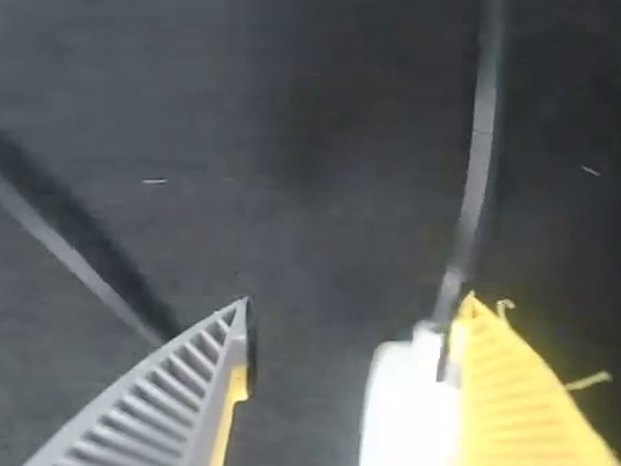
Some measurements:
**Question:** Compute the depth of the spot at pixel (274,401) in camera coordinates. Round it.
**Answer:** 17 centimetres

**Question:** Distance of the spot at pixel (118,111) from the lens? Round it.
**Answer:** 13 centimetres

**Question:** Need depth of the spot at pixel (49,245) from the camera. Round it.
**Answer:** 15 centimetres

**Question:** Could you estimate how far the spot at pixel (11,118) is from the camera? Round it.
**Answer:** 13 centimetres

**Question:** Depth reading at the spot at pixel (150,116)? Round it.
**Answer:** 13 centimetres

